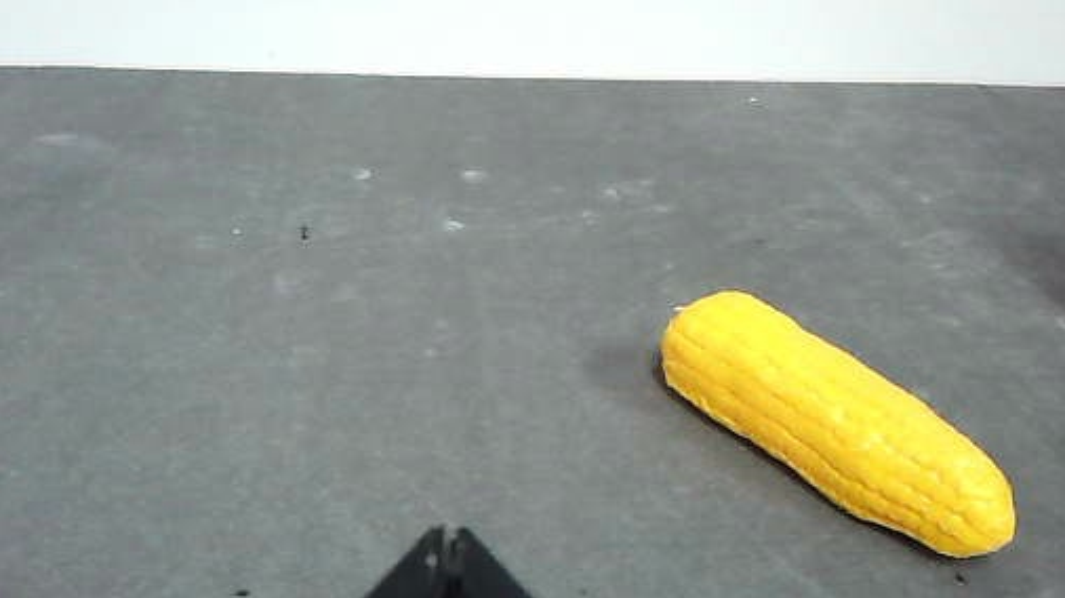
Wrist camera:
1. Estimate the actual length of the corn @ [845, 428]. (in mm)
about 130 millimeters
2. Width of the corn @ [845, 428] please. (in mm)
about 43 millimeters
